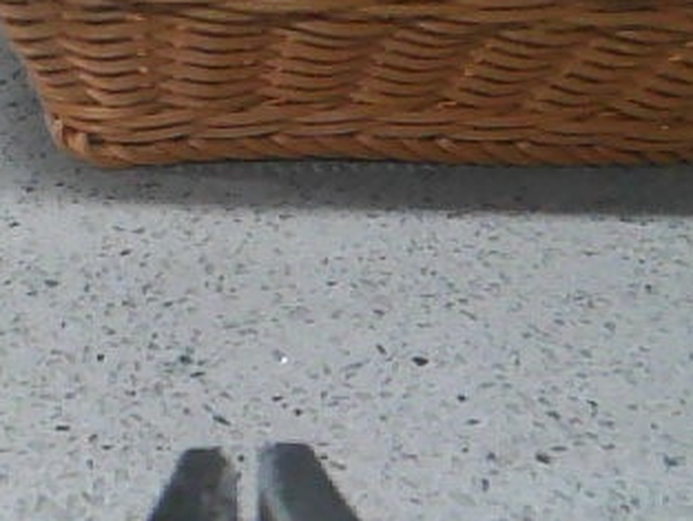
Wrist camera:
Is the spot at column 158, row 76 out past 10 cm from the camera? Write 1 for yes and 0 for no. 1
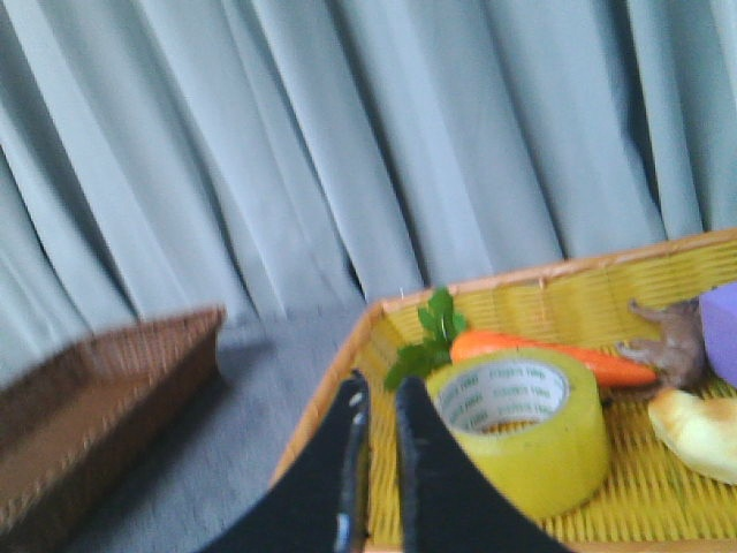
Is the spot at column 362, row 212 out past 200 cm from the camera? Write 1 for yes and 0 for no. 0
